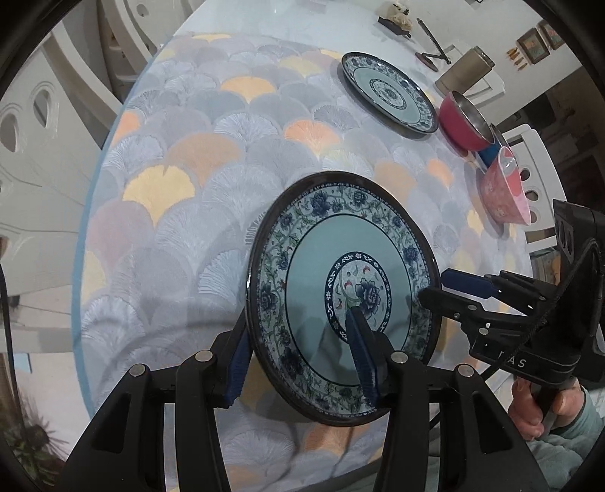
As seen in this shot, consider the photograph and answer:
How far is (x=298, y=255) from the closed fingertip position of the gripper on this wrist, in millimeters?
35

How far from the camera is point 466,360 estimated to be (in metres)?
0.203

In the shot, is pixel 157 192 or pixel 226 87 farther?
pixel 226 87

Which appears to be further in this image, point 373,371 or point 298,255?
point 298,255

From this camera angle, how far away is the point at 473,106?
27.9cm

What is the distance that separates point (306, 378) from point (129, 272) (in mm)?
131

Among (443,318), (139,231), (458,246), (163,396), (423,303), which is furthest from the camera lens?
(458,246)

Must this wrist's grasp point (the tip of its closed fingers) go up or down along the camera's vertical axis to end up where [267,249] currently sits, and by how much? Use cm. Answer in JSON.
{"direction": "up", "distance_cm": 3.7}

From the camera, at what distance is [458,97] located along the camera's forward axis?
270 mm

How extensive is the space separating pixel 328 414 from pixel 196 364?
8.6 centimetres

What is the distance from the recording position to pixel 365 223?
167 millimetres

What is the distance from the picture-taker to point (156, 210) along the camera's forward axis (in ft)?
0.452

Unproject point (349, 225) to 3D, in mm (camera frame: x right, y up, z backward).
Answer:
(34, 19, -160)

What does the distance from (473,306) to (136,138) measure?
0.923ft

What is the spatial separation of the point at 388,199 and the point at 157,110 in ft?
0.721

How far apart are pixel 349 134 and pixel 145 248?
21.3 centimetres

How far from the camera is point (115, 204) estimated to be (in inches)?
4.98

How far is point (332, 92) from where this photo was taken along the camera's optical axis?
0.740 feet

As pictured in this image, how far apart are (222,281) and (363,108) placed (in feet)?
0.830

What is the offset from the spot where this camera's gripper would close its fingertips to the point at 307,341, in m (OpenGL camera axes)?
(0.005, -0.017, 0.000)

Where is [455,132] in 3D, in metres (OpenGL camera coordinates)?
(0.253, 0.196, -0.278)

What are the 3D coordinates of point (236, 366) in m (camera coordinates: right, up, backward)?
(-0.024, -0.043, -0.078)

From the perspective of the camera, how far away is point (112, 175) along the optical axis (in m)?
0.128

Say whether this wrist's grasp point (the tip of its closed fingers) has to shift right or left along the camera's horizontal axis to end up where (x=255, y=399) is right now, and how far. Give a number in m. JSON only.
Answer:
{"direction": "left", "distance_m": 0.030}

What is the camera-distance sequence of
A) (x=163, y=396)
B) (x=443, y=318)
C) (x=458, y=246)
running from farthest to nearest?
(x=458, y=246), (x=443, y=318), (x=163, y=396)

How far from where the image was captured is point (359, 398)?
0.410 feet

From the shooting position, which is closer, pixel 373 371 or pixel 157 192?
pixel 373 371
